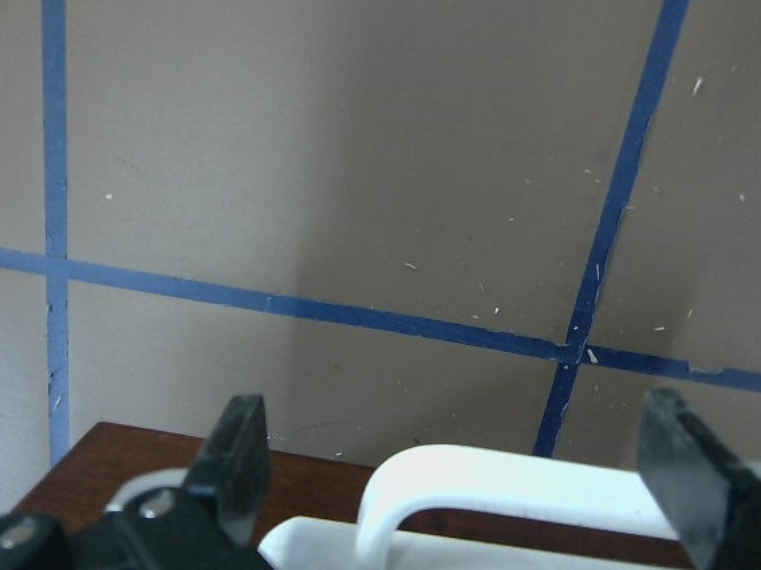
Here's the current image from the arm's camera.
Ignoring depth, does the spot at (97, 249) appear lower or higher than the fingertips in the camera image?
In the camera image, the spot at (97, 249) appears higher than the fingertips.
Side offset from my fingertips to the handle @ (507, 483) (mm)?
Maybe 19 millimeters to the right.
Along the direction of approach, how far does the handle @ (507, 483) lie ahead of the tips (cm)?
The handle @ (507, 483): 3.1 centimeters.
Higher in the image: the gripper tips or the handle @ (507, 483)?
The gripper tips are higher in the image.
